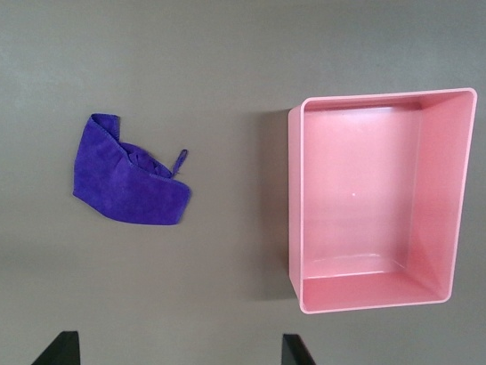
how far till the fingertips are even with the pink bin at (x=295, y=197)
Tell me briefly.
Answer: Roughly 37.1 cm ahead of the tips.
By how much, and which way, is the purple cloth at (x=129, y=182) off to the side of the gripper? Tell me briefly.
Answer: Looks like 10.8 cm to the left.
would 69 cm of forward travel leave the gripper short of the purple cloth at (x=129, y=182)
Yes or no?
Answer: no
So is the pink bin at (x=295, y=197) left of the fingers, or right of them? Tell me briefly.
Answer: From what I can see, right.
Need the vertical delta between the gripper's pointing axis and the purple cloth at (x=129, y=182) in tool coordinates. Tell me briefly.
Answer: Target offset 6.6 cm up.
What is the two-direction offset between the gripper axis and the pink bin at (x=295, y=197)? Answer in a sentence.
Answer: It's 15.1 cm to the right and 4.4 cm up in the gripper's frame.
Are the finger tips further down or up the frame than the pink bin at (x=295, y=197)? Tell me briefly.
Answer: In the frame, the finger tips appear further down.
